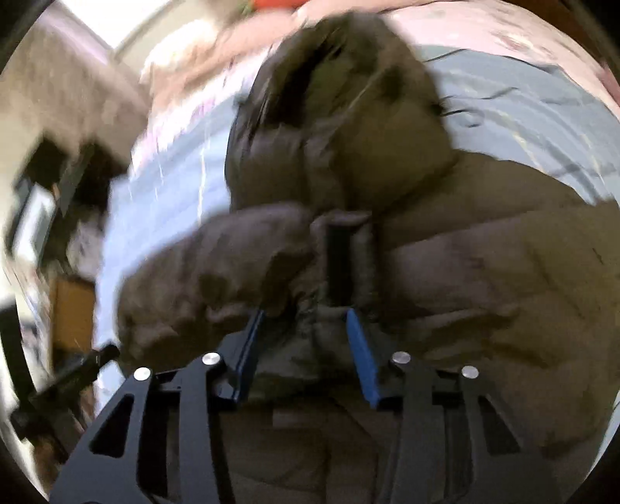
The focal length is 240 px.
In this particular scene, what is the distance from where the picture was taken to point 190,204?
1.072ft

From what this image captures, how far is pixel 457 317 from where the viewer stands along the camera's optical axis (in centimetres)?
13.2

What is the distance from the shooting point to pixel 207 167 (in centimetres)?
33.9

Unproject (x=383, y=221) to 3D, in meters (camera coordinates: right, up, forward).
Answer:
(0.057, 0.026, 0.175)

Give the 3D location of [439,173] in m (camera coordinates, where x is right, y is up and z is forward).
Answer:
(0.107, 0.066, 0.164)

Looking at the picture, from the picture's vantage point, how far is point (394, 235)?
0.170 m

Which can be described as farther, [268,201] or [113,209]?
[113,209]

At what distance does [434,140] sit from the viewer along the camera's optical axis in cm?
16.3

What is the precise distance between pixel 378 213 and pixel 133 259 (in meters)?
0.433

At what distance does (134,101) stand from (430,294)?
4.841ft

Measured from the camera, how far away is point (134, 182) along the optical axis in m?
0.481

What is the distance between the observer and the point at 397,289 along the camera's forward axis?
0.154 m

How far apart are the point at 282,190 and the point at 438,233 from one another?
0.123 metres

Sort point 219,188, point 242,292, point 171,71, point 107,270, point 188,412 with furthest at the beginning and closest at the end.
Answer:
point 171,71 → point 107,270 → point 219,188 → point 242,292 → point 188,412

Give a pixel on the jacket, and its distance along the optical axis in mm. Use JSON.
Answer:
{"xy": [484, 271], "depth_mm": 134}

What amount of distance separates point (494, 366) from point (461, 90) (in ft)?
1.011

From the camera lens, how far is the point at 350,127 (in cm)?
16.0

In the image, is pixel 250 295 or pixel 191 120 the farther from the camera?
pixel 191 120

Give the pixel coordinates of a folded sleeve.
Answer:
(217, 263)
